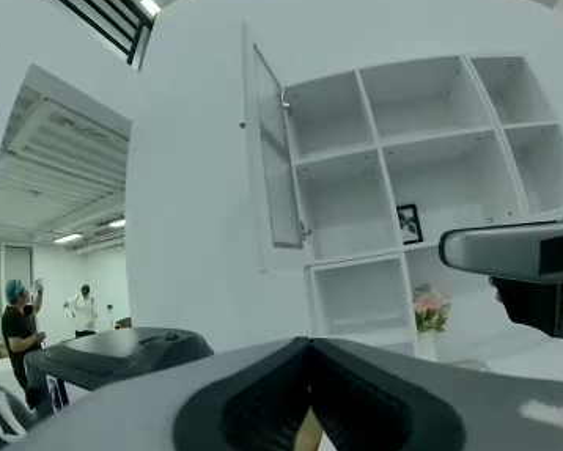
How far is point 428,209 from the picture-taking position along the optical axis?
2.603 feet

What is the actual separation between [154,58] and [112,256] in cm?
442.3

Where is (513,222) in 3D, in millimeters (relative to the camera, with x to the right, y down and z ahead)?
(710, -10, 538)

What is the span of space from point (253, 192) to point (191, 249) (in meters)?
0.82

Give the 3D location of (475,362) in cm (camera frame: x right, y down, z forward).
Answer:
(70.2, 51.1, 63.4)

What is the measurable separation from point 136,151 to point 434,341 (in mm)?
1843

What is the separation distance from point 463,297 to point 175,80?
192.9 cm

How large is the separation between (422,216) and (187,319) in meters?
1.15

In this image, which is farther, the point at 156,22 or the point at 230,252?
the point at 156,22

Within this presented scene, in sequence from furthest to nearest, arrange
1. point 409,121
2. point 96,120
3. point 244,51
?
point 96,120
point 409,121
point 244,51

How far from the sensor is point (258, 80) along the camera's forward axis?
55.2cm

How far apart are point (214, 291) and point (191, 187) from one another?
0.53 meters

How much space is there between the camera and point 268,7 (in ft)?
3.92

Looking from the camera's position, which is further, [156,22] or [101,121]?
[156,22]

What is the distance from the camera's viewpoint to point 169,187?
4.042 ft

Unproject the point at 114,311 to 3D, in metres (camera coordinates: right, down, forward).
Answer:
(-3.566, 1.811, 4.378)

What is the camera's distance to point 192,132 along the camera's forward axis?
1224mm

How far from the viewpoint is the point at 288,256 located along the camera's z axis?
53.6 centimetres

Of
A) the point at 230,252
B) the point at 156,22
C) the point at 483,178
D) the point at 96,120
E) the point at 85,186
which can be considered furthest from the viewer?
the point at 85,186

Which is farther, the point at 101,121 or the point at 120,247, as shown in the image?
the point at 120,247

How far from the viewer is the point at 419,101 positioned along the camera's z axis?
0.84 metres

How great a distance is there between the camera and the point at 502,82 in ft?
2.12

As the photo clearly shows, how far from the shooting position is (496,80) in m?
0.65
